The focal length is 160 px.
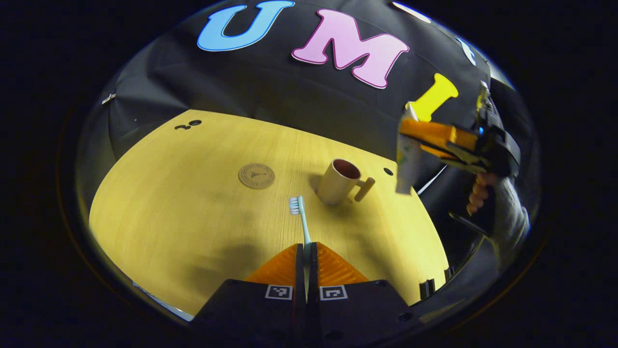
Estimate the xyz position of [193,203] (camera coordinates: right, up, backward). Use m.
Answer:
(-0.246, -0.060, -0.262)

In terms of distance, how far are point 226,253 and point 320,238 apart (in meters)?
0.192

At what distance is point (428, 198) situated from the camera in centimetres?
71.2

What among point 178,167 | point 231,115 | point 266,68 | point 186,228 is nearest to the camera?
point 186,228

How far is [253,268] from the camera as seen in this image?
0.216 m

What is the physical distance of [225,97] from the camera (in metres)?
0.481

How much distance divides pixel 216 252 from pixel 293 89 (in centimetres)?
58.7

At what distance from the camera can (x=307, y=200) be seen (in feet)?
1.239

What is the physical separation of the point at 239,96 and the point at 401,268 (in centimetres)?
84.9

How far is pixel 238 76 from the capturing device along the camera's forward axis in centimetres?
39.9

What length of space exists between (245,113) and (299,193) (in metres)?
0.466

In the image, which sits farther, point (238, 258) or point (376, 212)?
point (376, 212)

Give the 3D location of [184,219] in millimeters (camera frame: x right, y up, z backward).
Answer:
(-250, -93, -227)

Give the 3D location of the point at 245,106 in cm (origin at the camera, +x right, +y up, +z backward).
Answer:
(-25.4, 33.5, -52.9)

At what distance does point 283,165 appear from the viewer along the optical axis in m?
0.449

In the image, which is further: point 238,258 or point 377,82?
point 377,82

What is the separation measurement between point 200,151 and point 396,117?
75.3cm

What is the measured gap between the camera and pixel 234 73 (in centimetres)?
38.7

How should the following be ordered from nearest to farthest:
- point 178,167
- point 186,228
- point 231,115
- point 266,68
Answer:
point 186,228
point 178,167
point 266,68
point 231,115

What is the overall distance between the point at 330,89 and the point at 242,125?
1.203 ft

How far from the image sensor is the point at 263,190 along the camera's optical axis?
0.357 metres

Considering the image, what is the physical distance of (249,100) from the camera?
50.5 centimetres

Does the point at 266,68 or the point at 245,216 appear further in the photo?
the point at 266,68
